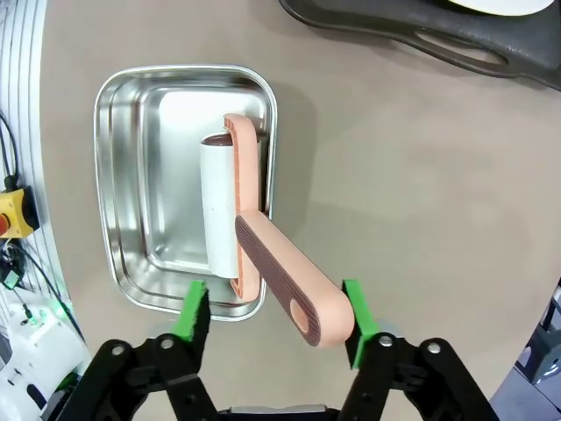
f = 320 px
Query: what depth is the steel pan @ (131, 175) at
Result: 244 mm
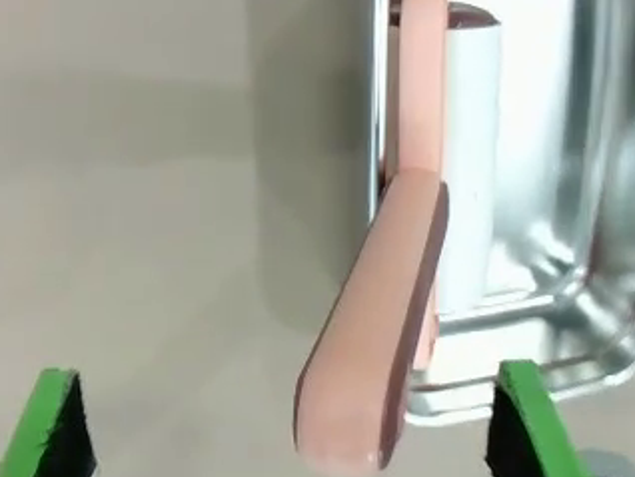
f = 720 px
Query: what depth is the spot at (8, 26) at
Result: 222 mm
